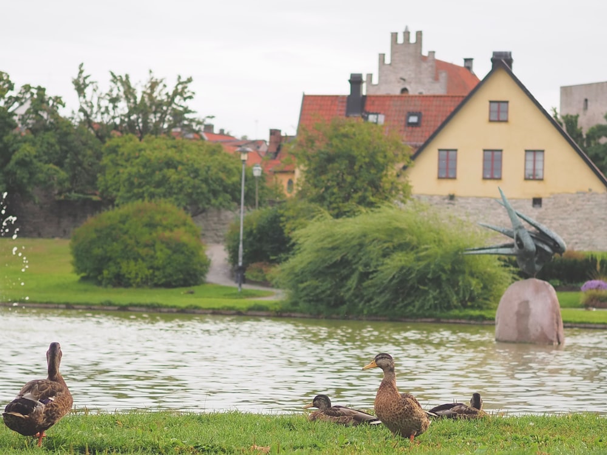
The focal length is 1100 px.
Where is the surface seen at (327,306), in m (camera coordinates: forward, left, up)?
(39.09, -0.85, -2.79)

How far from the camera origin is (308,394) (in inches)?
709

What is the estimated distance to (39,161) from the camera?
235 feet

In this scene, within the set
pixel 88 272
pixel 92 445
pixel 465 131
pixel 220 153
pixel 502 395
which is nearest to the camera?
pixel 92 445

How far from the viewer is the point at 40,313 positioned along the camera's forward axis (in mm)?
36250

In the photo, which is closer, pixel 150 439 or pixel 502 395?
pixel 150 439

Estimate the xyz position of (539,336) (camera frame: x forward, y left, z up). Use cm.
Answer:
(2934, -630, -290)

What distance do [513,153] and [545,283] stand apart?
2955 cm

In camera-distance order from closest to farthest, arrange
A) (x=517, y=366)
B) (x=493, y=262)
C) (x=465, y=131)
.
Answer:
(x=517, y=366) → (x=493, y=262) → (x=465, y=131)

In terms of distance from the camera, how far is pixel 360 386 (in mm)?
19344

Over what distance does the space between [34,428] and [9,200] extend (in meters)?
64.7

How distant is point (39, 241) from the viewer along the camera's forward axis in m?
68.3

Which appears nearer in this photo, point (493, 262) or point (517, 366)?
point (517, 366)

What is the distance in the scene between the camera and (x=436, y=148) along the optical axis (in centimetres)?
5909

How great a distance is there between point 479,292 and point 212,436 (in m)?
27.7

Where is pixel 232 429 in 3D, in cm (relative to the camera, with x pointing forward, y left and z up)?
(1190, 76, -219)

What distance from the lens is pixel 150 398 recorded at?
55.8 ft

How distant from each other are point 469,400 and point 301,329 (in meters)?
15.6

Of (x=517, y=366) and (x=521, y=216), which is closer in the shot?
(x=517, y=366)

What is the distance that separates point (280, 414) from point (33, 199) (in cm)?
6015

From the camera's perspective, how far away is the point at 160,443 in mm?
10555

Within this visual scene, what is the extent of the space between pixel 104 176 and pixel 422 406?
5967 cm

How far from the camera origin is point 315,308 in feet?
127
